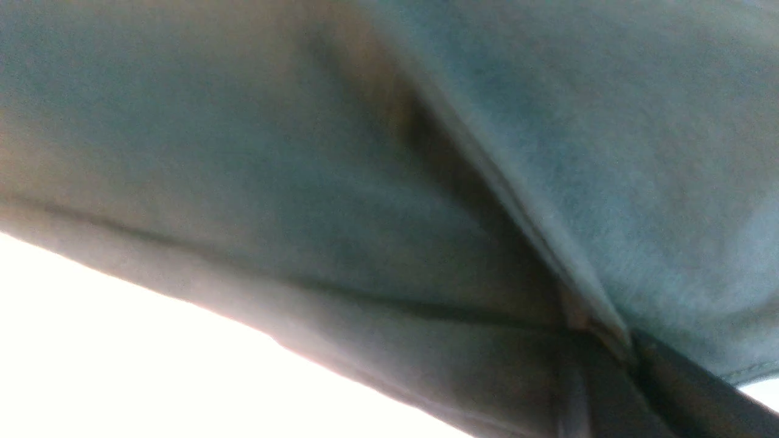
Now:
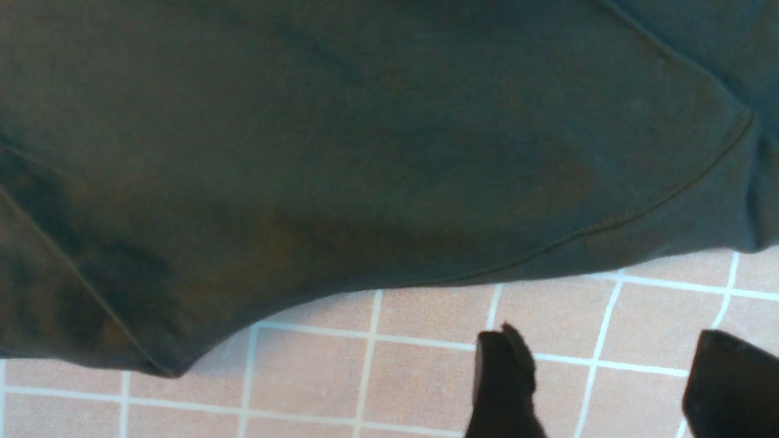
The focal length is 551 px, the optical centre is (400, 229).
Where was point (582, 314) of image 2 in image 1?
out of view
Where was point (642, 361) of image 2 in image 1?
out of view
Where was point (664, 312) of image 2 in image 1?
out of view
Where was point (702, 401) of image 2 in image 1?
on the gripper
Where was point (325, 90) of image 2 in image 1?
out of view
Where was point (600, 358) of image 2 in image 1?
out of view
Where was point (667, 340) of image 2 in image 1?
out of view
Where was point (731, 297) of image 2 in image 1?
out of view
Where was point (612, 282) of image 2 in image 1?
out of view
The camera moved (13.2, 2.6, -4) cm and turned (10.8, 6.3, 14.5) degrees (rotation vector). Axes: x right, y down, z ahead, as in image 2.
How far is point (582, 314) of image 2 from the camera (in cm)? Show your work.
Match in image 1: out of view, so can't triangulate
Estimated depth ≈ 24.2 cm
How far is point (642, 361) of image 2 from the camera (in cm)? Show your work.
Match in image 1: out of view, so can't triangulate
Estimated depth ≈ 24.9 cm
